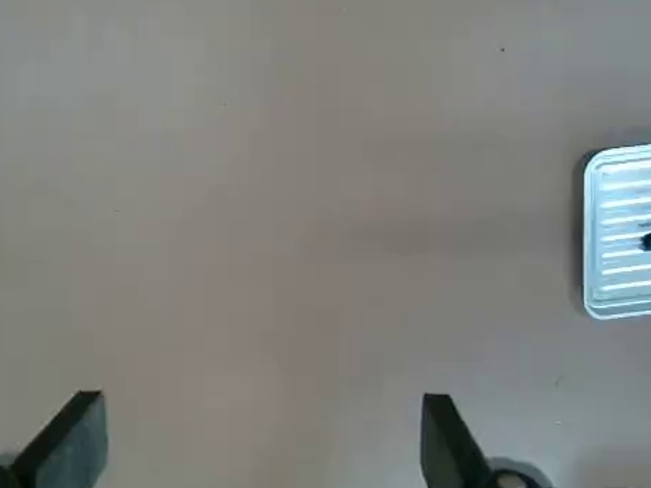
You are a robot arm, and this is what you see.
Does the camera see the surface at (84,467) from a shorter distance than the tray seen at (629,281)? Reply YES or NO. YES
I want to know how far the surface at (277,83) is from the camera. (in cm) A rough figure will do. Leave out the unit. 57
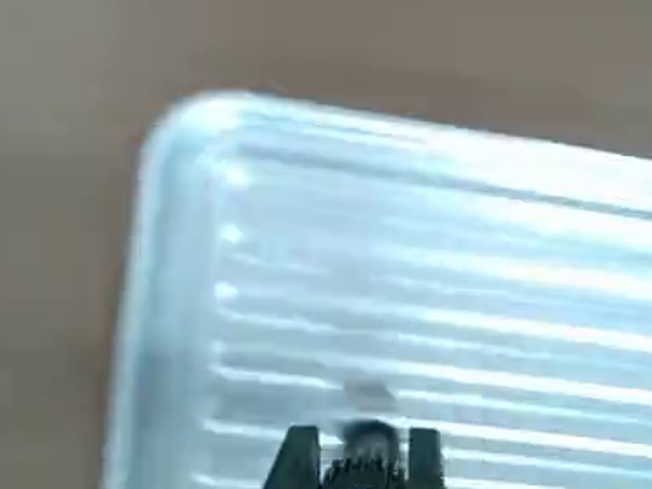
Does the camera see the surface at (474,482) from a shorter distance than the gear seen at (359,488)? Reply YES or NO. NO
I want to know how far the surface at (182,306) is from the camera. (in cm) A rough figure will do. Leave out the unit. 23
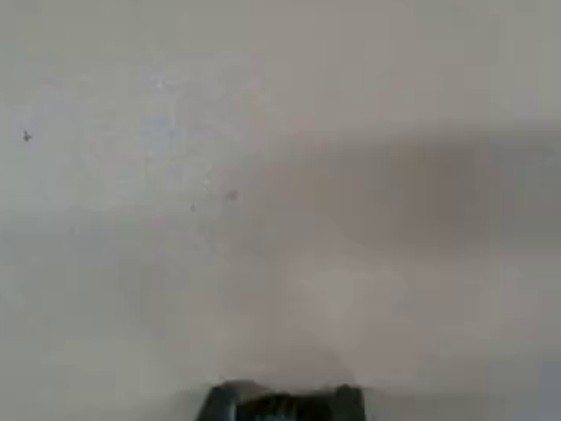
I want to know how far the surface at (17,351) is from the camera. (in cm) A rough figure will do. Leave out the unit. 17
